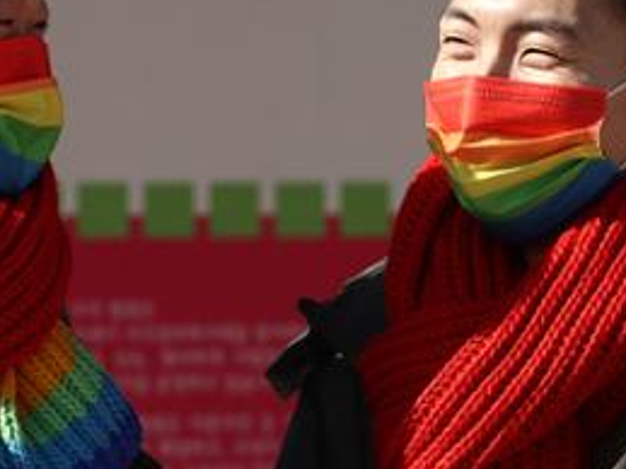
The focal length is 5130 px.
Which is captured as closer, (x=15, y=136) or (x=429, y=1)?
(x=15, y=136)

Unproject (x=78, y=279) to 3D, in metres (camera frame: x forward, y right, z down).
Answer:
(8.80, -0.40, 0.08)

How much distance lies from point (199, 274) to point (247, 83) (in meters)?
0.34

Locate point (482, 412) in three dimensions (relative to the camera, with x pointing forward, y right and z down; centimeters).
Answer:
(512, 17, 18)

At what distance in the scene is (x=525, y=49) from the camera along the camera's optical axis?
5209mm

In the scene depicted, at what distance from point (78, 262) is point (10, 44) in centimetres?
378

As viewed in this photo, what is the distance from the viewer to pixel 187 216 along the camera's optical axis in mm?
8819

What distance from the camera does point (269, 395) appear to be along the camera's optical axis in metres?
8.80

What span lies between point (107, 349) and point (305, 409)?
3308mm

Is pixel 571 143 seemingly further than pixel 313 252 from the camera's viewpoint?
No

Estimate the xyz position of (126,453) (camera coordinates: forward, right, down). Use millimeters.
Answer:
(5123, -186, 218)

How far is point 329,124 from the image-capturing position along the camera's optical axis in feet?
28.9

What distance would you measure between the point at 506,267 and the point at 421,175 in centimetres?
22

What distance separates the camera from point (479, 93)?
517 cm

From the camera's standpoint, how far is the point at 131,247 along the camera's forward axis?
882 centimetres

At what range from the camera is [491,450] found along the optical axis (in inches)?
201

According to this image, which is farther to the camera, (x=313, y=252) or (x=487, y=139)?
(x=313, y=252)

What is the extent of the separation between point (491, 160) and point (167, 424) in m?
3.66

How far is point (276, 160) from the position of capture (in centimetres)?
882

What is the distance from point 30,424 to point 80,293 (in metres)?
3.82

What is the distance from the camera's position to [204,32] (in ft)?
28.9
